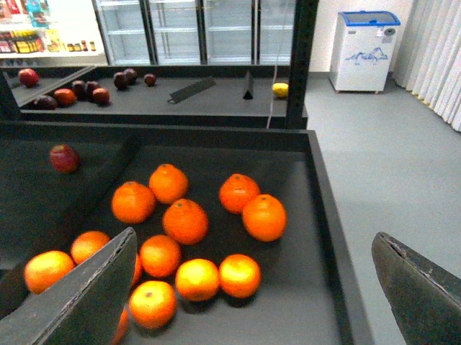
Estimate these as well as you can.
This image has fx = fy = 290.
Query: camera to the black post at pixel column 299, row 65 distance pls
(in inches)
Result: 33.2 in
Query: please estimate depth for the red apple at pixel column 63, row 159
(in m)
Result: 0.837 m
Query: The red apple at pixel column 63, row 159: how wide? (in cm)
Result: 9.7 cm
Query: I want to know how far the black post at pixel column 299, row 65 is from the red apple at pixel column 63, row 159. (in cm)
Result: 74.7 cm
